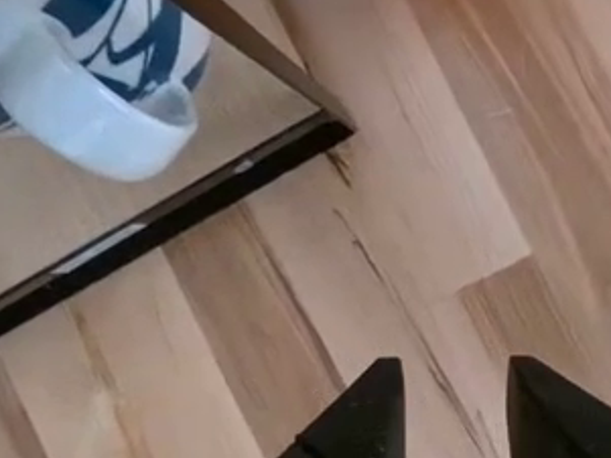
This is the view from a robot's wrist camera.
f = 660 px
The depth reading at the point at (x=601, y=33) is 234mm.
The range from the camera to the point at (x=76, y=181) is 238mm.
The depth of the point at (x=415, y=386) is 250mm.
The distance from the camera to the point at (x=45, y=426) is 292mm.
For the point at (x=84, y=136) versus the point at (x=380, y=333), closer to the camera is the point at (x=84, y=136).
